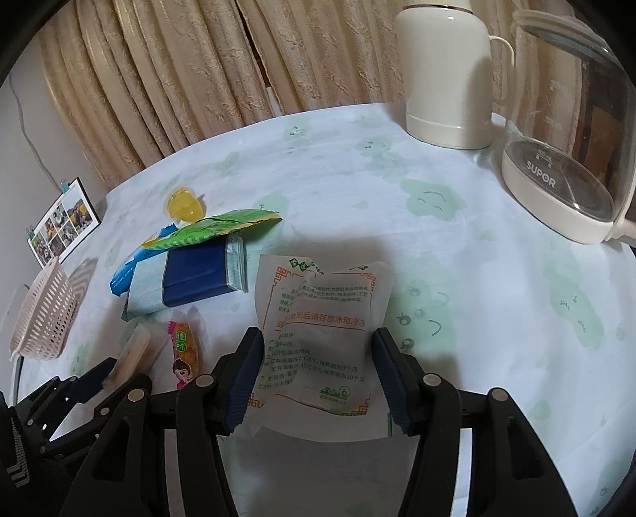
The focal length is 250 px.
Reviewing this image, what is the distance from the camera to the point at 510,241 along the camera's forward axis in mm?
136

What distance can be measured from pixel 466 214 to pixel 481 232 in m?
0.022

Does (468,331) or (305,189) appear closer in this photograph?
(468,331)

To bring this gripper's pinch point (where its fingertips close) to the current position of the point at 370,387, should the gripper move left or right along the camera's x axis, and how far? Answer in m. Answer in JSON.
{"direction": "right", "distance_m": 0.025}

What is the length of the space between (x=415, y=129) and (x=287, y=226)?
21.2 cm

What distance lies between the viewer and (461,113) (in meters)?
0.197

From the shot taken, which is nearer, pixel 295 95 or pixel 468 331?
pixel 468 331

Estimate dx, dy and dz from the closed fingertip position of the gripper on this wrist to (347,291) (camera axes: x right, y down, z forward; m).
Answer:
(0.014, -0.026, -0.007)

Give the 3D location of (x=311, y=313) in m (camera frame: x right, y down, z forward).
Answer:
(-0.002, 0.021, 0.117)

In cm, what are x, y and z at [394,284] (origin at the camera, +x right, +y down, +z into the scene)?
(4.8, 0.8, 14.4)

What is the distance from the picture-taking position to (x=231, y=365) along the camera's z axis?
84mm

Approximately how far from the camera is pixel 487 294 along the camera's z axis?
0.121 m

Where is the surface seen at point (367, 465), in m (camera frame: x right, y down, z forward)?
(0.023, 0.090, 0.085)

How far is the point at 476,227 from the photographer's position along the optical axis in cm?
15.2

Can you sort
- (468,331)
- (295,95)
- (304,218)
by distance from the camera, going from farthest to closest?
1. (295,95)
2. (304,218)
3. (468,331)

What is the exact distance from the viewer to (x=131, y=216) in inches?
13.52

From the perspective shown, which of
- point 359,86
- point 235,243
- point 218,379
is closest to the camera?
point 218,379

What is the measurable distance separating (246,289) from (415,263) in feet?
0.383

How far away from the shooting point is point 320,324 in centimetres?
11.3

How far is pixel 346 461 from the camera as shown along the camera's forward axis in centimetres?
8.8

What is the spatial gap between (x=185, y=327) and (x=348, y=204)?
16.1 cm

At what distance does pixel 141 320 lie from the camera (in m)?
0.176

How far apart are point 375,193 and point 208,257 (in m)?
0.149

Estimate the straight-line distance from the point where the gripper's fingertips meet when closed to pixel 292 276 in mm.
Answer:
36

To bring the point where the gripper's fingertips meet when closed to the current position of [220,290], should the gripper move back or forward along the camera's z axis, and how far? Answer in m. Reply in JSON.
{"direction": "forward", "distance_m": 0.033}

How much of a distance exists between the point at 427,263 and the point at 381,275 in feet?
0.123
